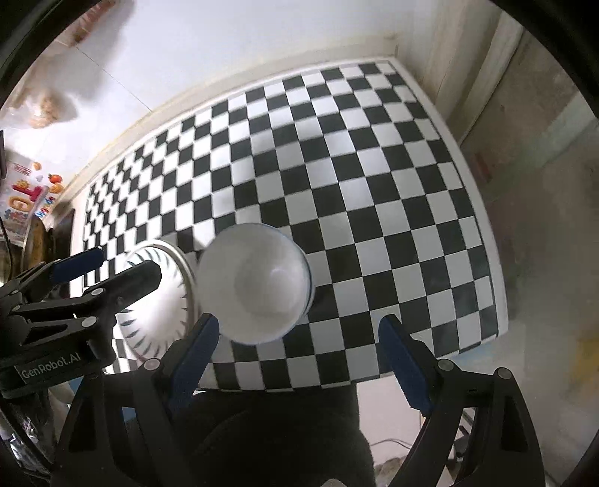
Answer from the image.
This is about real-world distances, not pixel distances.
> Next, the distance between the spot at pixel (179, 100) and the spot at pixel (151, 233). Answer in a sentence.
The Euclidean distance from the spot at pixel (179, 100) to the spot at pixel (151, 233) measures 31.2cm.
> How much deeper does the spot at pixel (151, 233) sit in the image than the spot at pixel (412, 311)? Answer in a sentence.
How much farther the spot at pixel (151, 233) is than the spot at pixel (412, 311) from the camera: 10.3cm.
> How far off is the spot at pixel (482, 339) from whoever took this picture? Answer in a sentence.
In this image, the depth of the spot at pixel (482, 339) is roughly 22.6cm.
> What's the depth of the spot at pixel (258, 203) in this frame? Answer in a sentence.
Seen from the camera, the spot at pixel (258, 203) lies at a depth of 32.3cm.
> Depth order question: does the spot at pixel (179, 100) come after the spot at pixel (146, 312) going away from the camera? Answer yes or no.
Yes
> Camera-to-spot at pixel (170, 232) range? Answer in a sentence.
From the viewpoint of this photo, the spot at pixel (170, 232) is 35.1cm away.
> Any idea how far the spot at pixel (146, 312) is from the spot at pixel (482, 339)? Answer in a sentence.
Going straight from the spot at pixel (146, 312) to the spot at pixel (482, 339) covers 51.3cm.
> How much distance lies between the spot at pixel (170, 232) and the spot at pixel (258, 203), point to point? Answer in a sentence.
The distance from the spot at pixel (170, 232) to the spot at pixel (258, 203) is 16.7cm.
